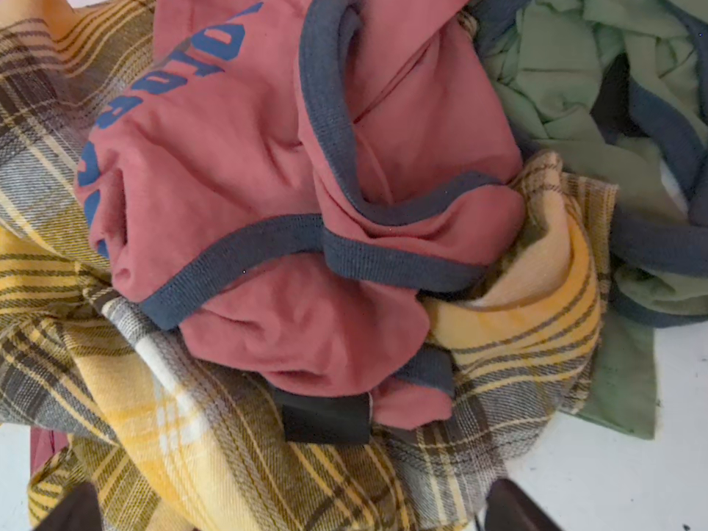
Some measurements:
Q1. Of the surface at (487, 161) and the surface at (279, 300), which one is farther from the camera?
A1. The surface at (487, 161).

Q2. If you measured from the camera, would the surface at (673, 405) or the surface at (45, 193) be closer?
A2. The surface at (45, 193).

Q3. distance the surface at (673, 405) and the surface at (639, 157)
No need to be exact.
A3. Approx. 104 millimeters.

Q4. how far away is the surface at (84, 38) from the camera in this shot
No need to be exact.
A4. Approx. 244 millimeters.

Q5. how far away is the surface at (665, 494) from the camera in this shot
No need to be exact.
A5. Approx. 229 millimeters.

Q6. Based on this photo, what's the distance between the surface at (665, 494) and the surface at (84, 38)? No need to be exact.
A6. Approx. 338 millimeters.

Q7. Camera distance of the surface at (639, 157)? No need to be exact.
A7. Approx. 252 millimeters.

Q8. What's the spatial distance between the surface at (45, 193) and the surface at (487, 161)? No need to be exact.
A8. Approx. 207 millimeters.

